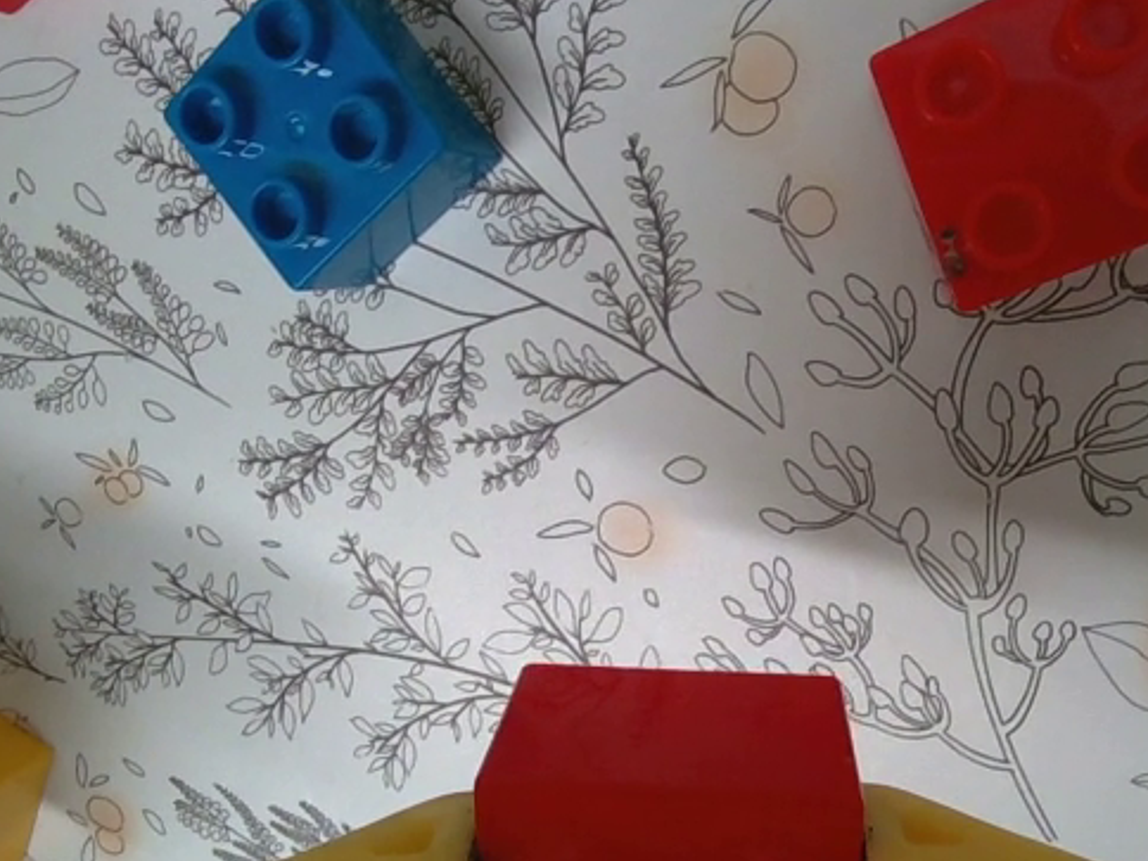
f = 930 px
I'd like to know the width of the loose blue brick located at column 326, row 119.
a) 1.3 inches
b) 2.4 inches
a)
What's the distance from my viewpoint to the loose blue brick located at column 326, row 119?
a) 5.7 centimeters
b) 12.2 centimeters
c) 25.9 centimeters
b)
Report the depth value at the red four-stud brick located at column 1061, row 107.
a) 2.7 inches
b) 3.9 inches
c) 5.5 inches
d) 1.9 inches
b)
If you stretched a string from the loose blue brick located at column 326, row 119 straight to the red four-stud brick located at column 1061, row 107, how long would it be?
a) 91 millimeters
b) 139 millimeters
a)
